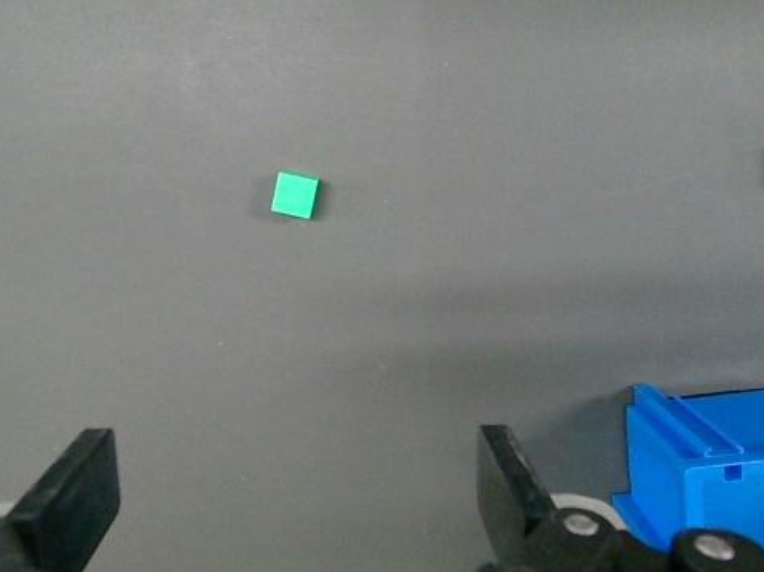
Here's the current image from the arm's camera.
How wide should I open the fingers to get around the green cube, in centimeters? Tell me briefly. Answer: The green cube is roughly 4.1 cm across.
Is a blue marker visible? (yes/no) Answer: No.
